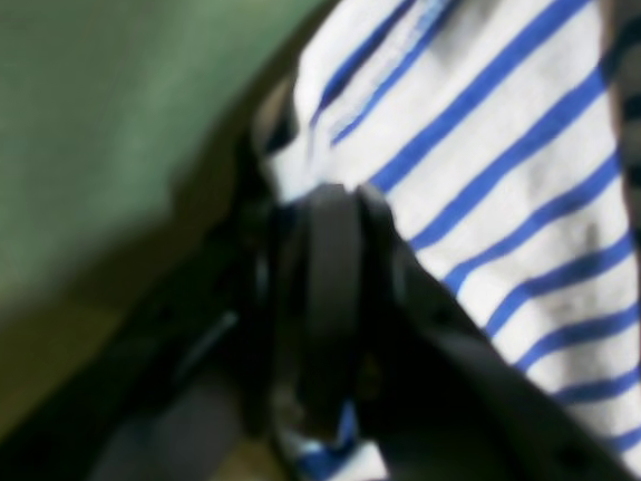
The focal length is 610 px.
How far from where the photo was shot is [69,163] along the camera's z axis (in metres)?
0.100

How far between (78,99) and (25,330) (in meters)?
0.040

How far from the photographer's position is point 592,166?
164 millimetres

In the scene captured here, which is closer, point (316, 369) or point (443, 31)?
point (316, 369)

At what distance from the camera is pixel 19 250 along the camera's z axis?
98mm

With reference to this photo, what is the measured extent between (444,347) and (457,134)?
0.227ft

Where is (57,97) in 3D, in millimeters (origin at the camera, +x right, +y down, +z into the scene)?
(-43, -23, 97)

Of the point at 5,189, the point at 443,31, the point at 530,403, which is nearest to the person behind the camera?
the point at 530,403

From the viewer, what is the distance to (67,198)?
101 millimetres

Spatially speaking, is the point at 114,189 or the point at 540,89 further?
the point at 540,89

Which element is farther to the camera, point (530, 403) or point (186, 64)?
point (186, 64)

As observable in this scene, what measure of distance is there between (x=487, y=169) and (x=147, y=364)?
102 millimetres

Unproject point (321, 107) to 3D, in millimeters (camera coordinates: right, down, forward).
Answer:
(0, -26, 123)

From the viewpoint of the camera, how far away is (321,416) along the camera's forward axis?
0.328ft

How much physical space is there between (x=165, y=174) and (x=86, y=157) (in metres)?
0.014

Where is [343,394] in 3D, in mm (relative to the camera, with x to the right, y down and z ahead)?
(4, 25, 99)

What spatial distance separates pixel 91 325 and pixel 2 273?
1.8 centimetres

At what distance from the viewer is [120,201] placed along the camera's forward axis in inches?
4.18

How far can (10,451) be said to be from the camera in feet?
0.198

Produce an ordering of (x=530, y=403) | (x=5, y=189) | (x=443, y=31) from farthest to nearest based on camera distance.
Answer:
1. (x=443, y=31)
2. (x=5, y=189)
3. (x=530, y=403)

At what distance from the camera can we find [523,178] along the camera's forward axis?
156mm

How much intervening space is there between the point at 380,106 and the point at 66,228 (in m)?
0.065

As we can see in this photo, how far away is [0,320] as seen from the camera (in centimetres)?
9.9
